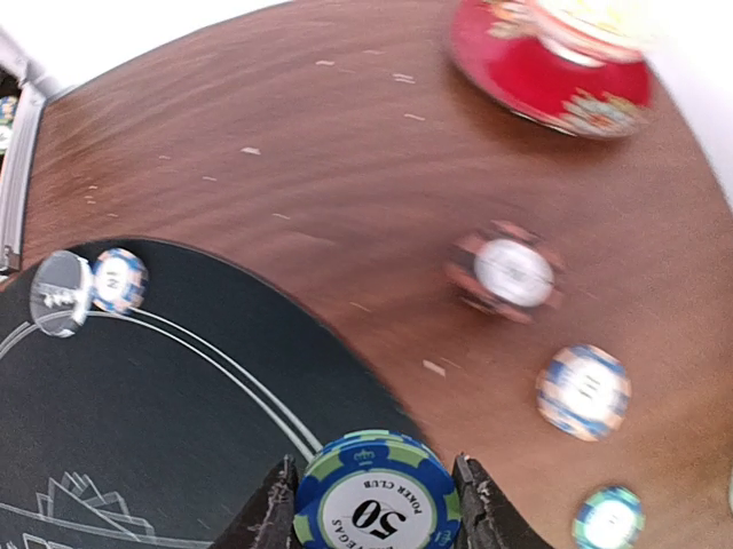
distance pixel (125,515) and pixel (62,187)
1. 47.1 centimetres 2. 25.4 centimetres 3. 13.7 centimetres
2. 25.4 centimetres
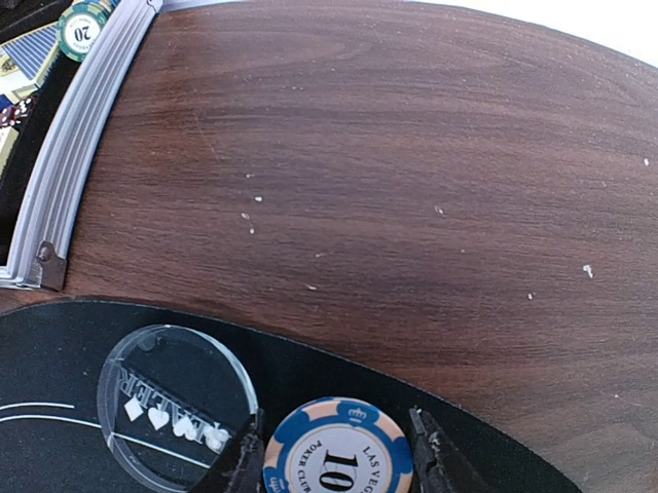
distance pixel (280,192) and pixel (598,80)
1. 19.9 centimetres 2. 2.0 centimetres 3. 4.3 centimetres 4. 9.3 centimetres
1. 19.9 centimetres
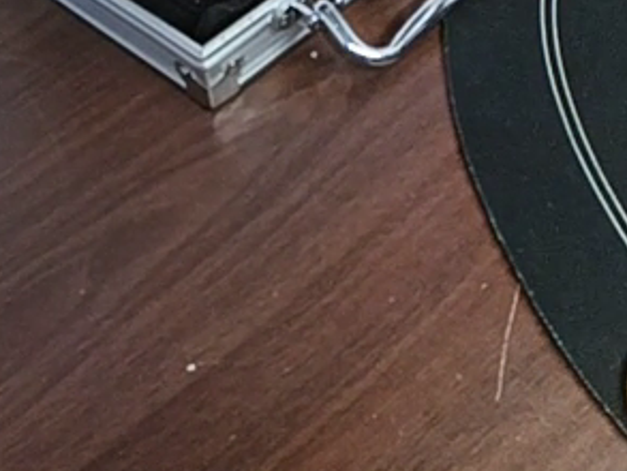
distance pixel (334,93) and pixel (473,120)
1. 5.7 centimetres 2. 9.1 centimetres
1. 5.7 centimetres
